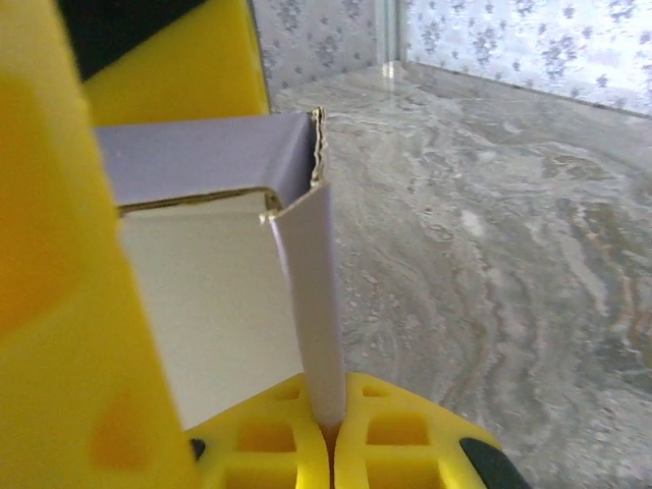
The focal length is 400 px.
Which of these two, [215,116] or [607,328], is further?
[607,328]

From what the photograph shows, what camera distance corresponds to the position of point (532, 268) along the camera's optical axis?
0.775ft

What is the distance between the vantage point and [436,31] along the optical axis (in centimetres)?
62.8

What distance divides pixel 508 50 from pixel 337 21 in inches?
11.03

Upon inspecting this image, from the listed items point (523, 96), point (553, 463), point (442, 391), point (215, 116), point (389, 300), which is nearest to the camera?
point (215, 116)

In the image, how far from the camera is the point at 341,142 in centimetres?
42.4

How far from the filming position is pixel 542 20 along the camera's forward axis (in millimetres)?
474

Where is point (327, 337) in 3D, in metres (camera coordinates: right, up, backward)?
(0.000, -0.014, -0.061)

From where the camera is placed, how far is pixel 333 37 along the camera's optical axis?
2.173 ft

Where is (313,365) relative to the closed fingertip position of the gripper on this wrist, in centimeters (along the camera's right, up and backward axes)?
(-0.3, 1.7, 3.1)

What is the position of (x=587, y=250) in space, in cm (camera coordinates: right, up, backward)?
(16.1, -0.3, -24.4)

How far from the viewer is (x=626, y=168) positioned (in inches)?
12.40

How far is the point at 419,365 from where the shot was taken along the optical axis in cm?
19.2

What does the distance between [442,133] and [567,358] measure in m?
0.281

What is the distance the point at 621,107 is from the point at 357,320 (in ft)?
1.372

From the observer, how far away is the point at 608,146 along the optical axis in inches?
13.70

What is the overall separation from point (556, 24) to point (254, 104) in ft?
1.693

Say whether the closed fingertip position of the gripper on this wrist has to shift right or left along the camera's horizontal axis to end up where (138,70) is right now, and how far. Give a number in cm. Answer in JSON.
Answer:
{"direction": "left", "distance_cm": 4.5}

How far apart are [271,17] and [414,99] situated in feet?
0.892

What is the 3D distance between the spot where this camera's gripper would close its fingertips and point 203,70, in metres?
0.081

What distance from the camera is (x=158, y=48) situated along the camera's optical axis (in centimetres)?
9.1

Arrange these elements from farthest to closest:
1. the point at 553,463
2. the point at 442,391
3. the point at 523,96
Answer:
the point at 523,96 → the point at 442,391 → the point at 553,463

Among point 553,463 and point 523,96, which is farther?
point 523,96

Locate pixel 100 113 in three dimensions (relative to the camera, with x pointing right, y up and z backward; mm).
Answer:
(-55, 32, -95)

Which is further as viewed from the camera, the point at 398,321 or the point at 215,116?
the point at 398,321

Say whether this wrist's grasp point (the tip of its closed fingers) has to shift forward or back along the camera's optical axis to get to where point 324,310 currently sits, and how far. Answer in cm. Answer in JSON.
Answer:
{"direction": "back", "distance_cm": 3.5}

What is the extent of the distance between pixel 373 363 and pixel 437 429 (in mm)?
134
